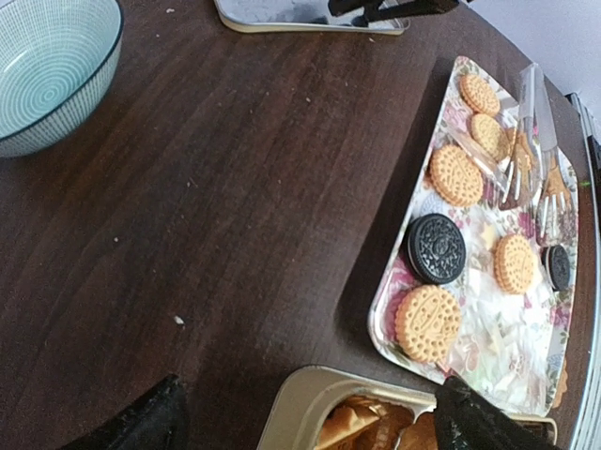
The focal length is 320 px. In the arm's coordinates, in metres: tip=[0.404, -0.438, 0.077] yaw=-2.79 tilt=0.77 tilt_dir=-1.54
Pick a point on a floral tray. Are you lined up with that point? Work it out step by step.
Floral tray: pixel (508, 352)
Going straight down, the gripper lands at: (275, 371)
Offset right in the picture ≈ 0.175 m
Offset up in the picture ≈ -0.003 m
Picture right, in the arm's axes = (cos(yaw), sin(yaw)) = (cos(-2.79), sin(-2.79)) = (-0.939, -0.344)
Picture up, in the arm's axes = (-sin(yaw), cos(yaw)) = (0.344, -0.939)
Move = offset right × picture right + offset up × picture up = 0.175 × (-0.939, -0.344) + (-0.003) × (0.344, -0.939) = (-0.165, -0.057) m
Target = tip + move = (0.404, -0.438) + (-0.165, -0.057) = (0.239, -0.495) m
Length of the move = √((-0.165)² + (-0.057)²) = 0.175 m
Lined up (within 0.02 m)? 0.175 ≥ 0.02, so no
